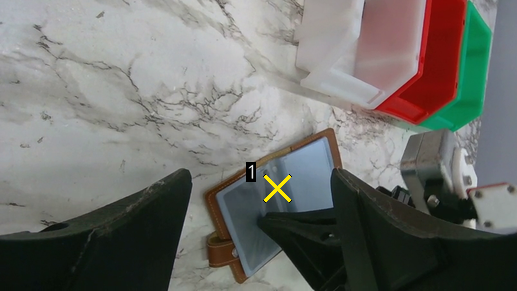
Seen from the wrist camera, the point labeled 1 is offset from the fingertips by one centimetre to the right.
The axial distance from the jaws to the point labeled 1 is seven centimetres.
